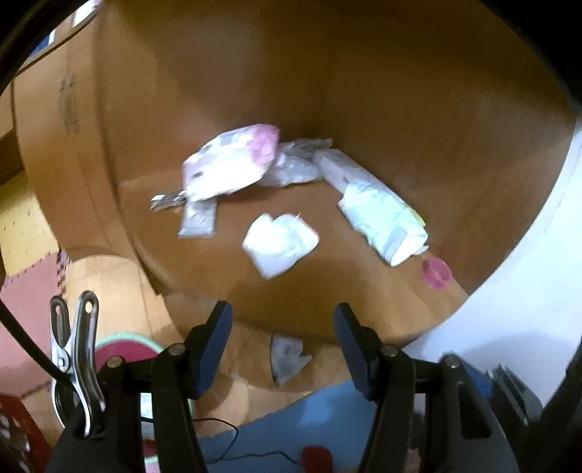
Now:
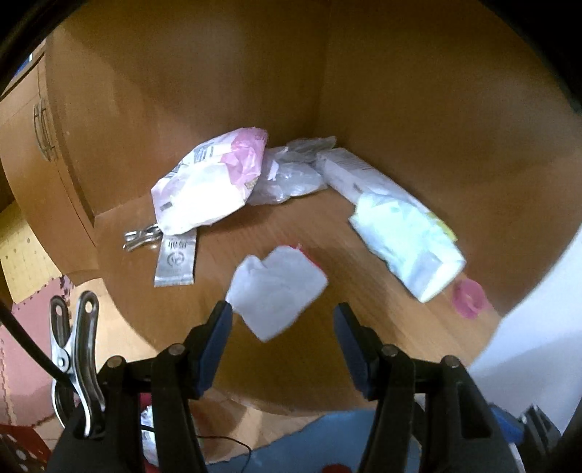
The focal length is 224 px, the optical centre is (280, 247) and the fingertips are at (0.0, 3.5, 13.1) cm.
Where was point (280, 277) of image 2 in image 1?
[283, 234]
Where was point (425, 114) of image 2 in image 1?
[407, 125]
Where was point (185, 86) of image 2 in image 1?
[215, 83]
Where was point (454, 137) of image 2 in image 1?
[428, 144]
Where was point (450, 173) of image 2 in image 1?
[422, 172]
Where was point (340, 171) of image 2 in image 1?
[333, 166]
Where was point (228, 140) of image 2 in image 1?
[250, 131]
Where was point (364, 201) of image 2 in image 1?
[350, 189]
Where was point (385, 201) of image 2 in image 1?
[367, 189]
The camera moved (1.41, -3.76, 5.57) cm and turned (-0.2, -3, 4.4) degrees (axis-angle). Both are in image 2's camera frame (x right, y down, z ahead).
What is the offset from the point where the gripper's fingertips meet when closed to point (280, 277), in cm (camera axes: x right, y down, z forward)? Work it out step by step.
Same point in image 1: (283, 234)
Lens distortion: small
With the camera's turn undone = (283, 234) rotated by (0.2, 3, -4.4) degrees = (294, 233)
Parallax in y = 233 − 277 = -44 px
Pixels from centre = 233 − 247 = -14 px
Depth = (focal length × move down − pixels from centre × move ahead) / parallax = (224 × (-3.76) − (-14) × 5.57) / (-44) = (-842.24 − (-77.98)) / (-44) = -764.26 / (-44) = 17.4 cm
Right of the camera = (x − centre x) × depth / focal length = (280 − 280) × 17.4 / 224 = 0.0 cm
Down from the camera = (y − centre y) × depth / focal length = (277 − 247) × 17.4 / 224 = 2.3 cm
Offset = (right, down, depth) − fingertips = (0.0, 2.3, 17.4) − (0.0, 3.5, 13.1) = (0.0, -1.2, 4.3) cm
Would the fingertips close on that exact spot? no
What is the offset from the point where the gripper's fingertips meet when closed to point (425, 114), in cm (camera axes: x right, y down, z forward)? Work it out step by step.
Same point in image 1: (407, 125)
Lens distortion: too large to triangulate
Estimated depth ≈ 18.4 cm
Right of the camera ≈ 16.8 cm
Down from the camera ≈ -15.4 cm
Offset = (right, down, depth) − fingertips = (16.8, -15.4, 18.4) − (0.0, 3.5, 13.1) = (16.8, -18.9, 5.3) cm
Would the fingertips close on that exact spot? no
